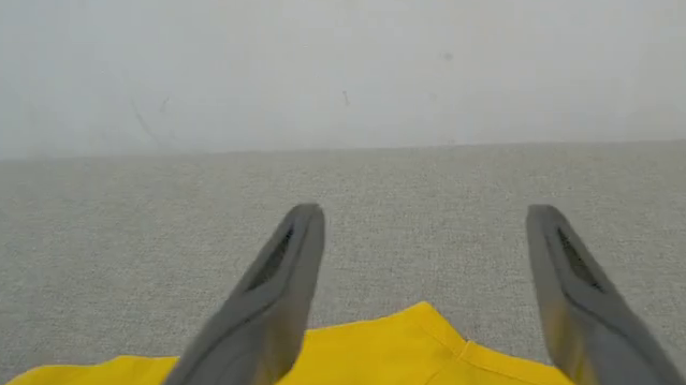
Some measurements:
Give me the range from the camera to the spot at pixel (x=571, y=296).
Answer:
In camera coordinates, the spot at pixel (x=571, y=296) has a depth of 7.9 cm.
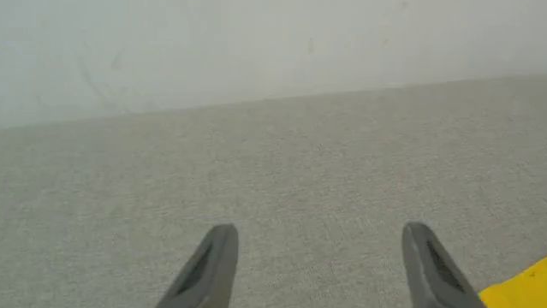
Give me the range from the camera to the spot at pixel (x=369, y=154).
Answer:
In camera coordinates, the spot at pixel (x=369, y=154) has a depth of 31.7 cm.
